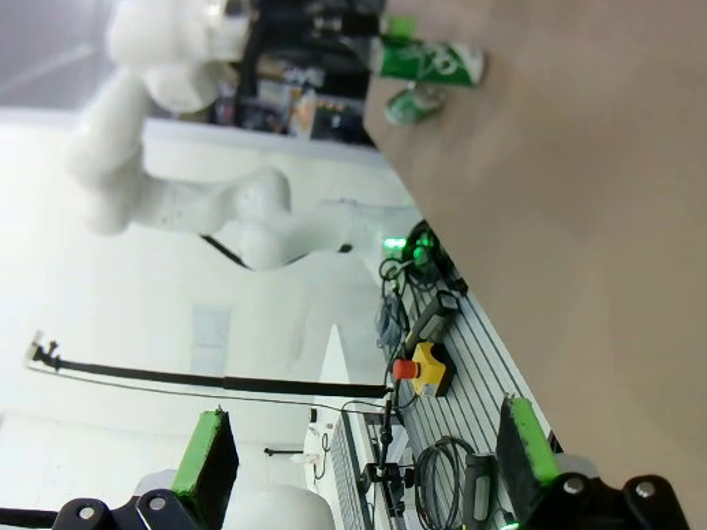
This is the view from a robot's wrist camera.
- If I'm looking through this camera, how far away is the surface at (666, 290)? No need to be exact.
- 0.28 m, roughly.
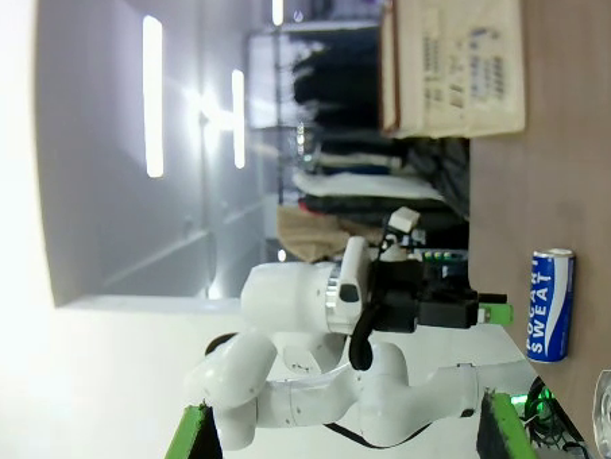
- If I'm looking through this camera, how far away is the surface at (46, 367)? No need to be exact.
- 1.99 m, roughly.
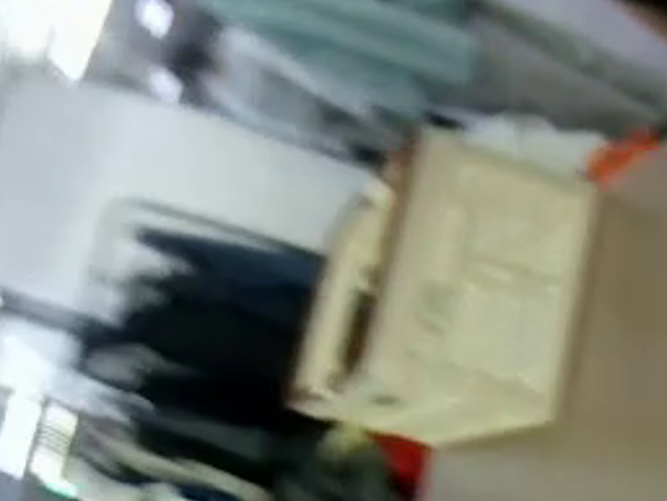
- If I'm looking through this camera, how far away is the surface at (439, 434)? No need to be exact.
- 1.11 m, roughly.
